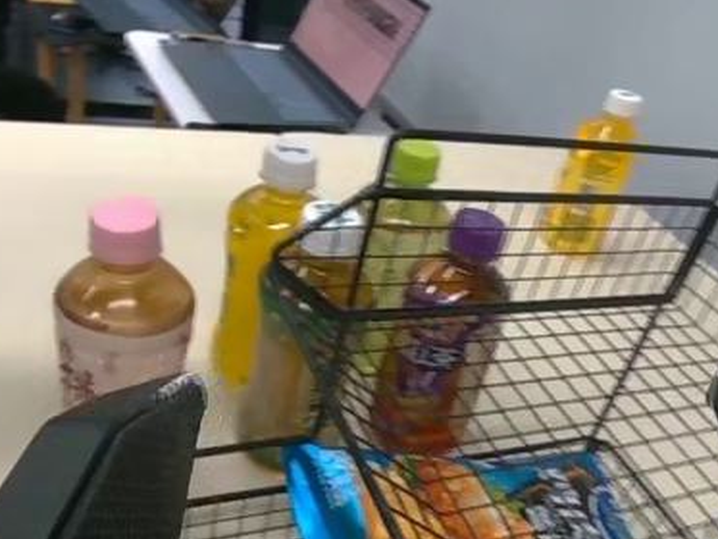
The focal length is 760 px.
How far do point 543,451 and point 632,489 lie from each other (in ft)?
0.17

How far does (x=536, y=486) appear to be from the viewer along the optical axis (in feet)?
1.01

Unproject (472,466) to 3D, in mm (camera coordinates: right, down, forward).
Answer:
(48, 84, 309)

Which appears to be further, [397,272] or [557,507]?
[397,272]

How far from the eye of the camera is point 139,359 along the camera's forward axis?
0.33m

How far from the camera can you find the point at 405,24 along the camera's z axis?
109.0cm

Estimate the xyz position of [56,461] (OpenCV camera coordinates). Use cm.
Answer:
(-2.8, 1.8, 7.1)

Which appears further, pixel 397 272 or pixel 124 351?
pixel 397 272

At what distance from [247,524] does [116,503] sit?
12.03 inches

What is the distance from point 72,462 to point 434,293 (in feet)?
0.99

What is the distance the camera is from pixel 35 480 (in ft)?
0.23

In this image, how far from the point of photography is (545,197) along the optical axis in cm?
29.1

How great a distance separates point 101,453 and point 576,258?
2.028ft

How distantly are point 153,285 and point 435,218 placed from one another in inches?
6.81

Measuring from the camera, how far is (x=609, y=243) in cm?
68.0

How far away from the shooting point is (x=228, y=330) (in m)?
0.42

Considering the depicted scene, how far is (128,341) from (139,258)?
3.5 cm

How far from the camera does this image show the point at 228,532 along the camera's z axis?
353 mm

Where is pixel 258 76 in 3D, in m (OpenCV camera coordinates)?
(-0.154, -0.298, 1.204)

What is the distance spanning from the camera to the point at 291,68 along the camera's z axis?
1.26 m
